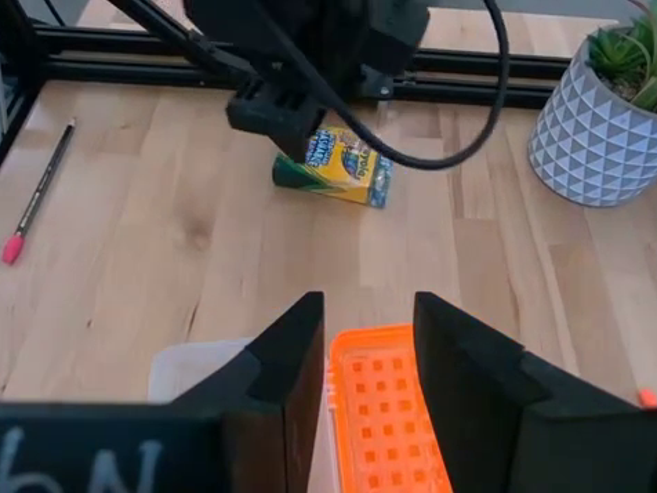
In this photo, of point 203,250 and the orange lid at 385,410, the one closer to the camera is the orange lid at 385,410.
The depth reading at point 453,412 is 0.083 m.
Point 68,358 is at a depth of 0.363 m.
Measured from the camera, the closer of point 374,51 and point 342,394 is point 374,51.
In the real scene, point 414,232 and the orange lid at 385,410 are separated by 0.174 m, point to point.
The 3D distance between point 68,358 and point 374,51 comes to 0.336 m.
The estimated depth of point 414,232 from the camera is 0.441 m.
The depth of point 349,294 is 0.404 m.
